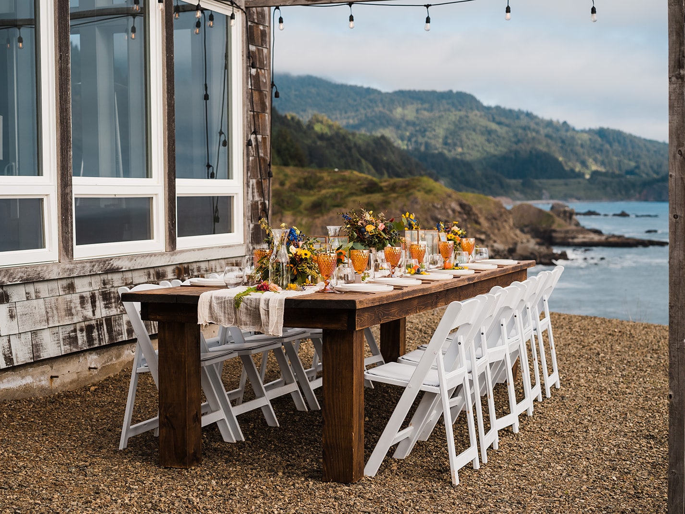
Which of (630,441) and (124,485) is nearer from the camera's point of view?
(124,485)

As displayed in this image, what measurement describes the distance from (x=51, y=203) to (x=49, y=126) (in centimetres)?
51

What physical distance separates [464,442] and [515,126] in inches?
1761

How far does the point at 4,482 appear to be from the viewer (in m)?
3.43

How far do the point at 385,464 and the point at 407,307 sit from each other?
0.79 metres

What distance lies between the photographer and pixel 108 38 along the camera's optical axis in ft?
18.0

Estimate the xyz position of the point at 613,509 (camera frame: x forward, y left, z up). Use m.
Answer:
(3.21, -1.17, -1.09)

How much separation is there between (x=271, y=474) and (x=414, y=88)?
4872cm

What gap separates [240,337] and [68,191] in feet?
5.21

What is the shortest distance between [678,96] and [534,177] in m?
44.9

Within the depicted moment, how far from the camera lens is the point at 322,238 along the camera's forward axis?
12.5 feet

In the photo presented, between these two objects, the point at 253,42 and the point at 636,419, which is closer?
the point at 636,419

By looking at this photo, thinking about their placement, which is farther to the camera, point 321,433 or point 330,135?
point 330,135

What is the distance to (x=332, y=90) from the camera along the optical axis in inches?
1906

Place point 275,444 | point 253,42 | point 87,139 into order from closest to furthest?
1. point 275,444
2. point 87,139
3. point 253,42

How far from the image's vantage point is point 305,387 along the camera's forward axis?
15.5 ft

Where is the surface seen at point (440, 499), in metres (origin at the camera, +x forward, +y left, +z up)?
(3.28, -0.43, -1.08)

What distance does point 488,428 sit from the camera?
4.53 metres

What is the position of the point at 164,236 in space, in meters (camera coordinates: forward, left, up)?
(5.91, 1.44, 0.17)

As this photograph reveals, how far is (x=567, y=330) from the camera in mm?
8330

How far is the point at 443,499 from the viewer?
3.28 meters

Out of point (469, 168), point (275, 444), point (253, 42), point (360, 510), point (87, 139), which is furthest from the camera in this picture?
point (469, 168)

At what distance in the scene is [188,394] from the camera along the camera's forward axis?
11.6ft
